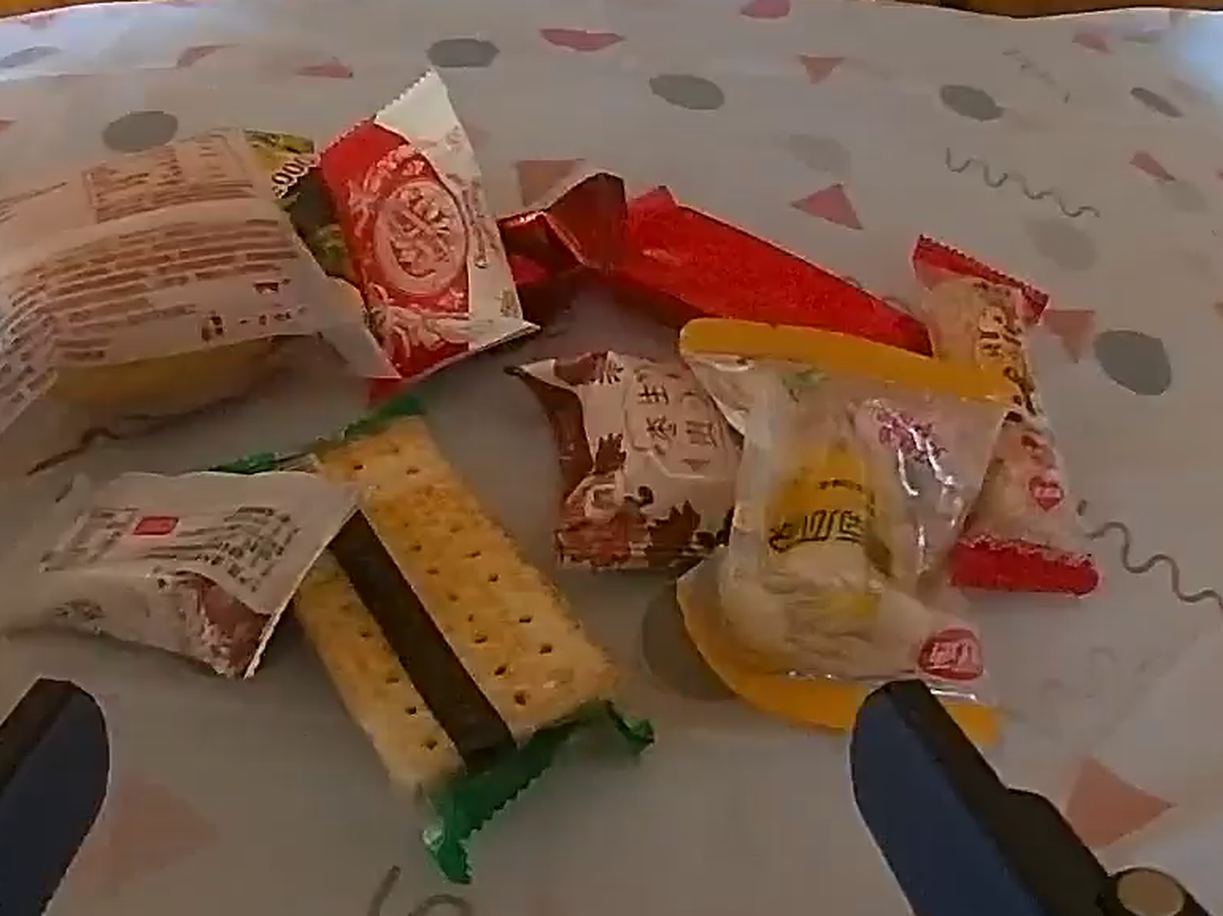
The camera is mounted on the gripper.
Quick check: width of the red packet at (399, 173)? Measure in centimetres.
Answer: 3.9 cm
